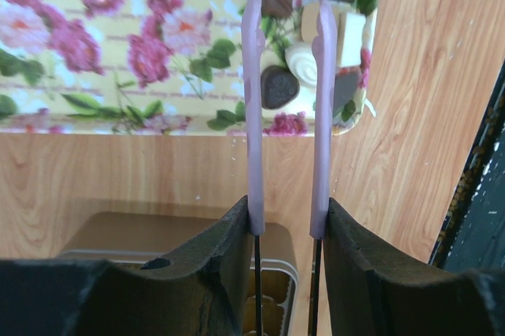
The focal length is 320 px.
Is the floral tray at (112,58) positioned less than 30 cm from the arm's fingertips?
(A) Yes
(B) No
(A) Yes
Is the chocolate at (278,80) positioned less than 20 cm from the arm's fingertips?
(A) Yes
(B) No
(A) Yes
